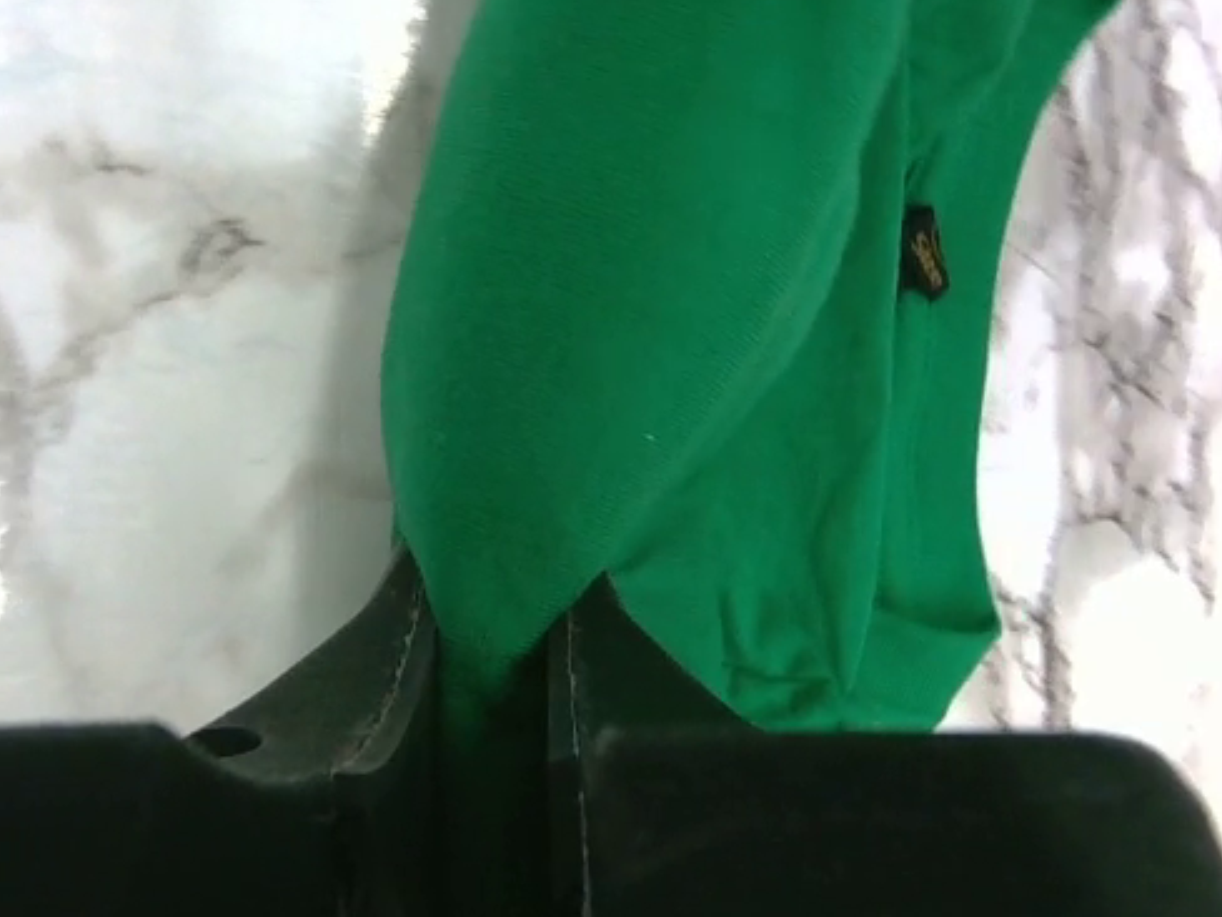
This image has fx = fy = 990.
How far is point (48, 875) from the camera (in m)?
0.033
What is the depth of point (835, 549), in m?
0.185
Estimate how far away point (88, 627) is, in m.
0.163
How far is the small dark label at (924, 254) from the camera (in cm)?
18.0
